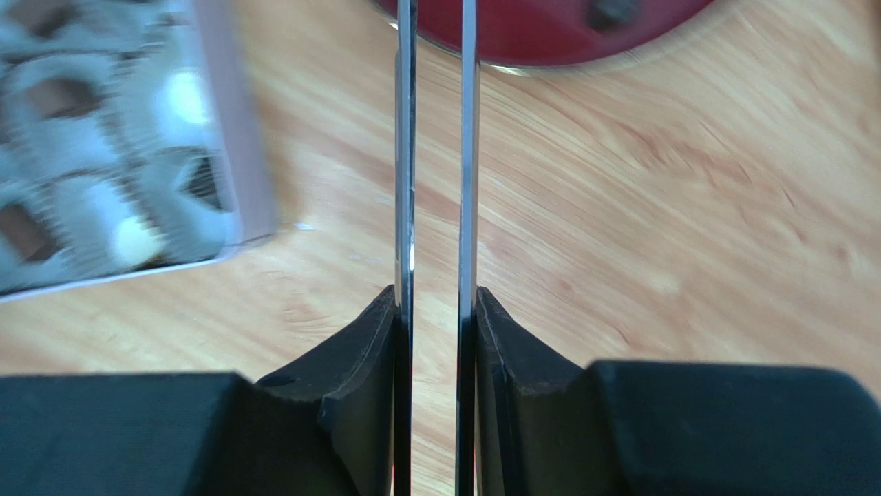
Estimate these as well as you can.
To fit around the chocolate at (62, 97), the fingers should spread 0.8 inches.
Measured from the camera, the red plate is 10.5 inches away.
